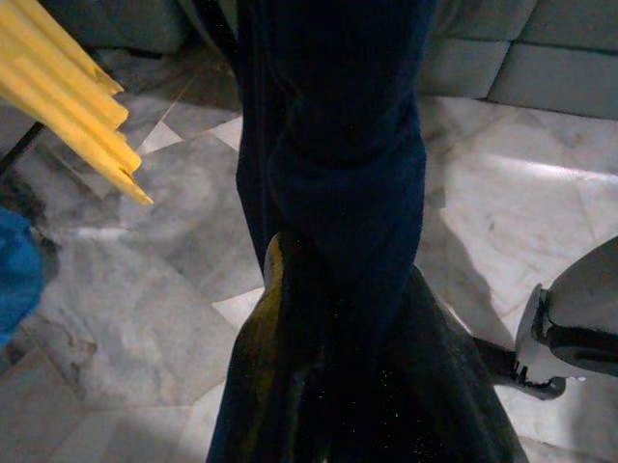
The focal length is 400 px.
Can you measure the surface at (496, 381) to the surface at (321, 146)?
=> 0.760m
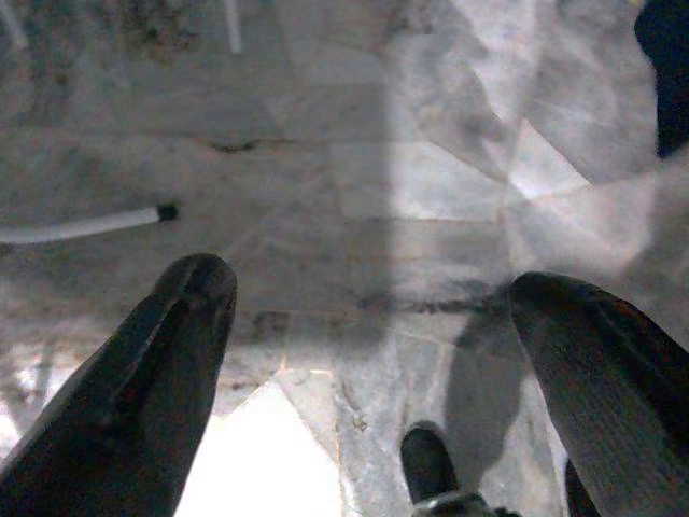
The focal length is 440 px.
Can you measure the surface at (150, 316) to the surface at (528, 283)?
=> 0.077m
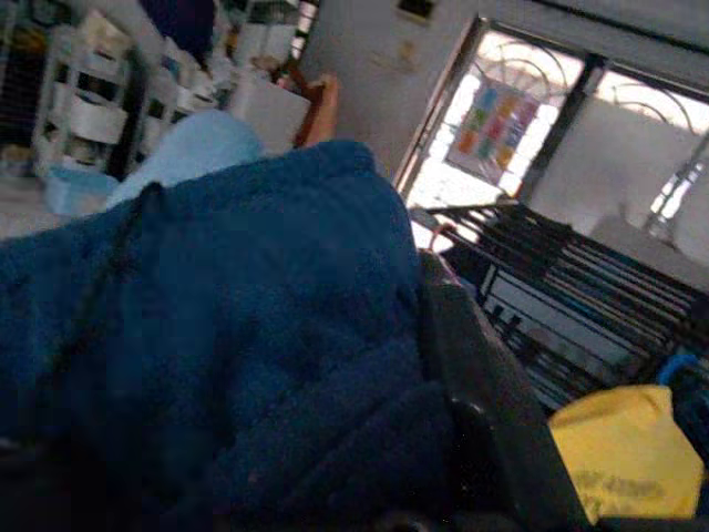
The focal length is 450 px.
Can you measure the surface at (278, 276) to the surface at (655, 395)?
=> 0.718m
